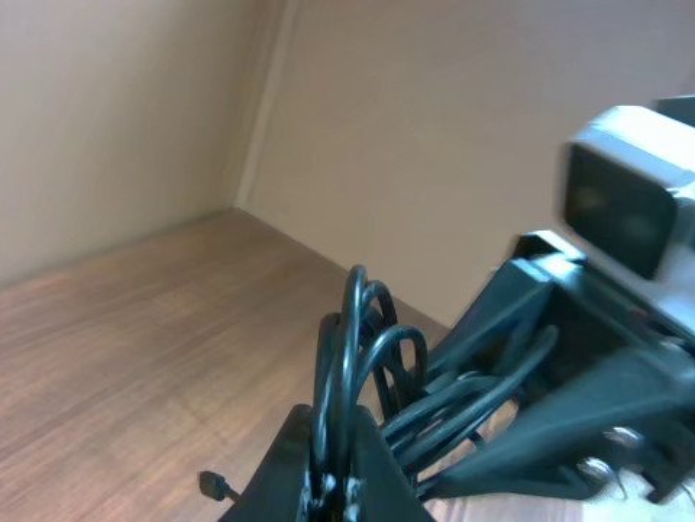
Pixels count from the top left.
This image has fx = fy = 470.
[request] What is the distance between the camera and pixel x=109, y=197?
(a) 350 mm
(b) 730 mm
[reply] (b) 730 mm
[request] the depth at pixel x=346, y=142?
(a) 905 mm
(b) 2912 mm
(c) 1624 mm
[reply] (a) 905 mm
[request] What distance separates pixel x=265, y=190 from the camera?
(a) 1019 mm
(b) 709 mm
[reply] (a) 1019 mm
[request] Which one's nearer, pixel x=252, y=344 or pixel x=12, y=448?
(a) pixel x=252, y=344
(b) pixel x=12, y=448
[reply] (b) pixel x=12, y=448
[request] How far are pixel x=142, y=431 and pixel x=346, y=142 from each other?
(a) 264 mm
(b) 615 mm
(c) 403 mm
[reply] (b) 615 mm
[request] Please estimate how far pixel x=265, y=190 lies from pixel x=632, y=123.
(a) 1387 mm
(b) 919 mm
[reply] (b) 919 mm
